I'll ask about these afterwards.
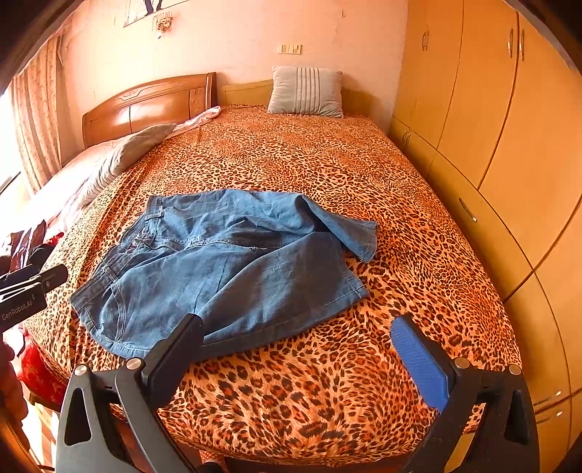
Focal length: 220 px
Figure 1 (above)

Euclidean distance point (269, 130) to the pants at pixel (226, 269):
33.3 in
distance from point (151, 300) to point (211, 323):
4.9 in
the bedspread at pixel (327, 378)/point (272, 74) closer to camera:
The bedspread at pixel (327, 378)
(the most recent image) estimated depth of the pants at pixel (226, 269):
12.7 in
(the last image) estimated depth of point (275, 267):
13.1 in
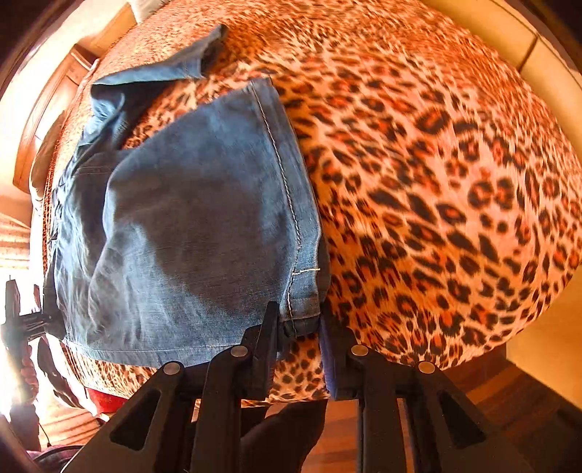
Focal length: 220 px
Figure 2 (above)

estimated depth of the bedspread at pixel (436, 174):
4.2 in
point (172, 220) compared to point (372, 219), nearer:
Point (372, 219)
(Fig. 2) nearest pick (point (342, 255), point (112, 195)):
Point (342, 255)
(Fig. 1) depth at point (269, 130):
36.8 in
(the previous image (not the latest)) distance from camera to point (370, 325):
12.0 in
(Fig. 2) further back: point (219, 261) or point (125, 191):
Point (125, 191)
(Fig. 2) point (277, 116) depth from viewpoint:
4.9 in
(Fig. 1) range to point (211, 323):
10.7 in
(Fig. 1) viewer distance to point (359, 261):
15.8 in
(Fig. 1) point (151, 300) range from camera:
11.8 in
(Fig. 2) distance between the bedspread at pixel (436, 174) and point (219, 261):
5.5 in
